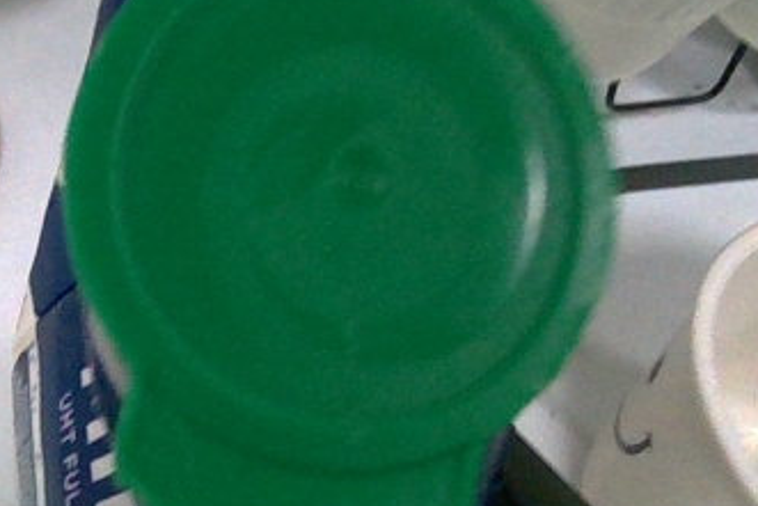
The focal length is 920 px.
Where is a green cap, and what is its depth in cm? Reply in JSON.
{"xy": [337, 177], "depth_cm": 5.9}
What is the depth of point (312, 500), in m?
0.06
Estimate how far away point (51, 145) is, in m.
0.32
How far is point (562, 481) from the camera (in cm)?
8.3
